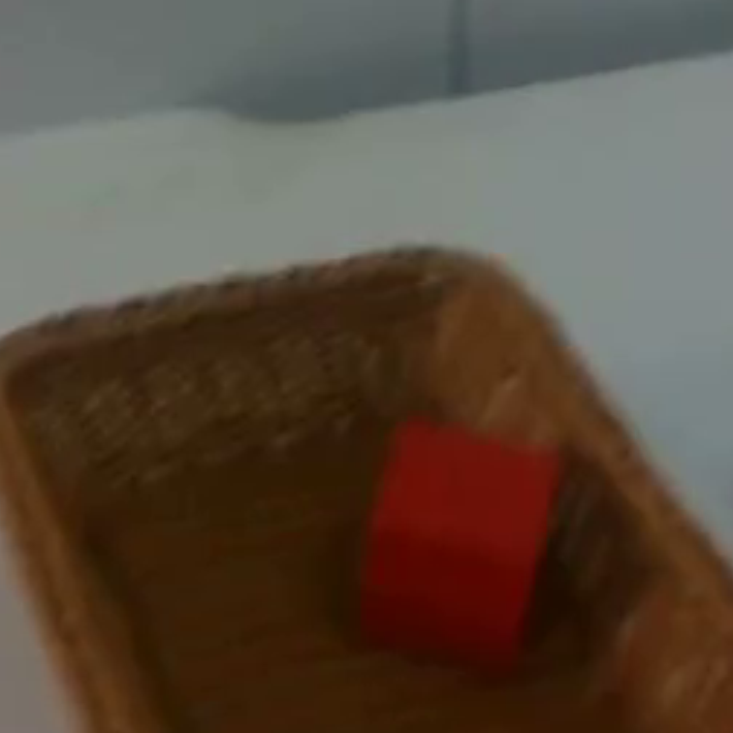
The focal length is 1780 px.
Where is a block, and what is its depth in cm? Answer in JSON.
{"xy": [463, 501], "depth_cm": 52.2}
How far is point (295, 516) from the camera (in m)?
0.600
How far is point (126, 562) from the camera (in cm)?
58.5
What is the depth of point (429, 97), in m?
0.854
